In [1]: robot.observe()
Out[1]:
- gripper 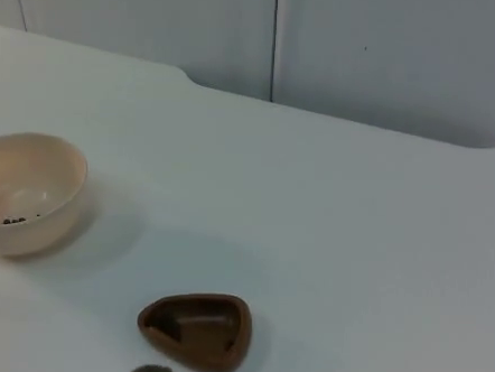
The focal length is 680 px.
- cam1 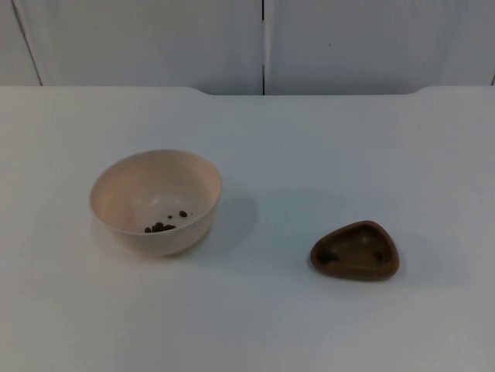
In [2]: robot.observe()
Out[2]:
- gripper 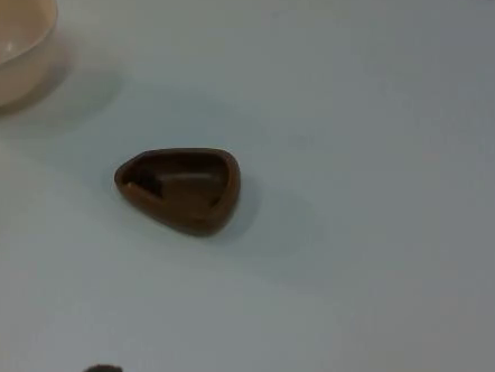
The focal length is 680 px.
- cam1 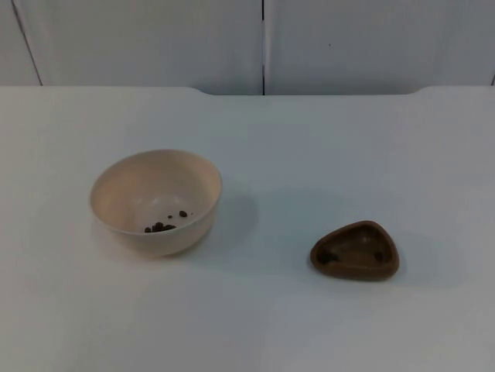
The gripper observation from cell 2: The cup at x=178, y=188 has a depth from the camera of 52.4 cm.
